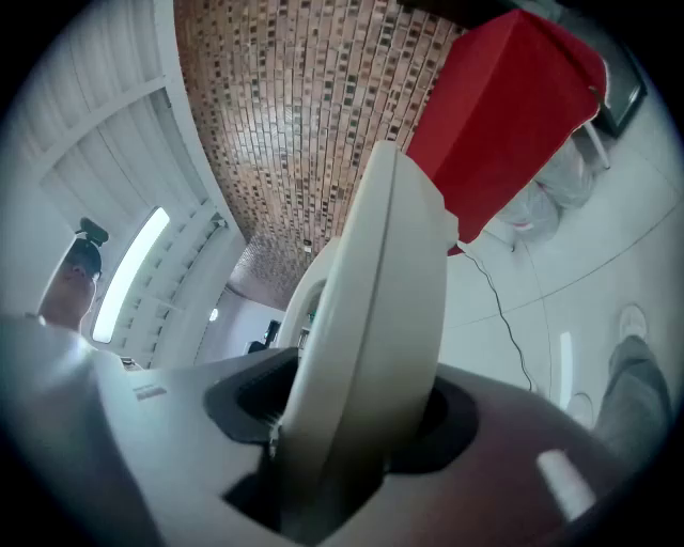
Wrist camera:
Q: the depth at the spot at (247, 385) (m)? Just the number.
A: 0.055
